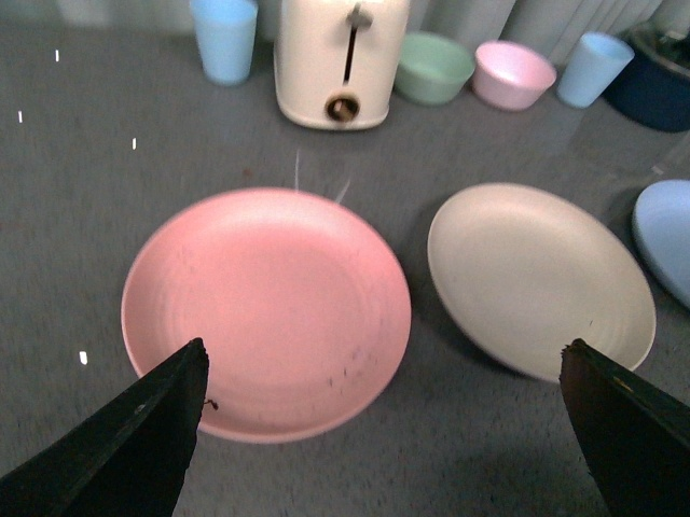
1. Suppose a robot must pull the light blue plate at pixel (662,207), not push it, so it ends up further off-centre in the image. Which side of the light blue plate at pixel (662,207) should the gripper hold, right or left?
right
2. Which side of centre, right or left, is the only one the cream-beige plate at pixel (530,275) is present in?
right
